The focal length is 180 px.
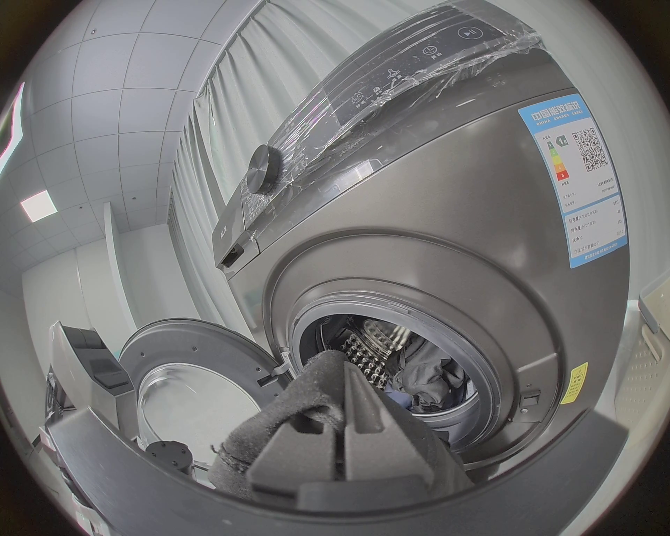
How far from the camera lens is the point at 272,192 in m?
0.192

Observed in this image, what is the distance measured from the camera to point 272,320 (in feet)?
1.068

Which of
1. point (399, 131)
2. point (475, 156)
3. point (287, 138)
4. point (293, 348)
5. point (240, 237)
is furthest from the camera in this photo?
point (293, 348)

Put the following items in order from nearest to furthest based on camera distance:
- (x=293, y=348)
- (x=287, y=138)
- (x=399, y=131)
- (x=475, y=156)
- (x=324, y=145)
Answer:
(x=475, y=156)
(x=399, y=131)
(x=324, y=145)
(x=287, y=138)
(x=293, y=348)

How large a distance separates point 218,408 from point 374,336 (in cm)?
47.0

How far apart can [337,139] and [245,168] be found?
47.89 inches

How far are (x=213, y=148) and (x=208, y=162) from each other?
0.127 m

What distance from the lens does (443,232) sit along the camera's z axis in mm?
119

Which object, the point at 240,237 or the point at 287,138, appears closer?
the point at 287,138

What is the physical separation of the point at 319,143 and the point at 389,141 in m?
0.063

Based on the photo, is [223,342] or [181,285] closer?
[223,342]

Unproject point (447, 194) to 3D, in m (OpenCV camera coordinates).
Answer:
(0.077, -0.050, 0.108)

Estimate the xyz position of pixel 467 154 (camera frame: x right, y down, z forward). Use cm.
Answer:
(8.6, -7.4, 9.1)

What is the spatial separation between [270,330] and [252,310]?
0.057 meters

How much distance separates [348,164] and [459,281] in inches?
5.15

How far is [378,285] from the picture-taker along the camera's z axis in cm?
17.5

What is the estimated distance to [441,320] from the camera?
0.475 feet

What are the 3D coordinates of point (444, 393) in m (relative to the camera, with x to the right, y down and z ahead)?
(0.214, 0.251, 0.280)

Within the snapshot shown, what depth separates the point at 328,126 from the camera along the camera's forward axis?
13.3 cm

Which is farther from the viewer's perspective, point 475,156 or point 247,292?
point 247,292

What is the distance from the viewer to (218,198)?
127.1 cm

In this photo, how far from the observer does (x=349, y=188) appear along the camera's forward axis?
147mm

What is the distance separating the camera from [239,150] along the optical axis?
1013mm
